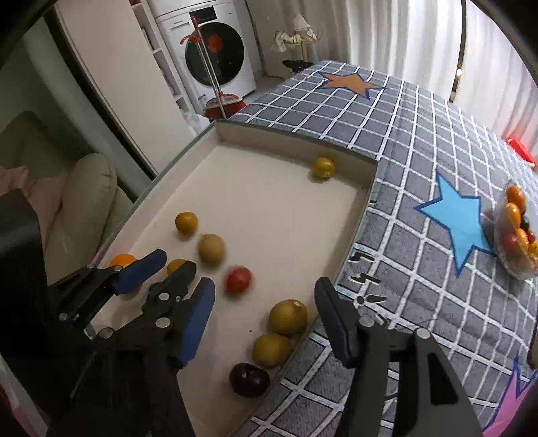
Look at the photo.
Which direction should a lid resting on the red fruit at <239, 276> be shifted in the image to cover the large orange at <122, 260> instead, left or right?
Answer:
Left.
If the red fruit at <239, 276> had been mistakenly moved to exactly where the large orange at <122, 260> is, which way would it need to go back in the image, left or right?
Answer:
Right.
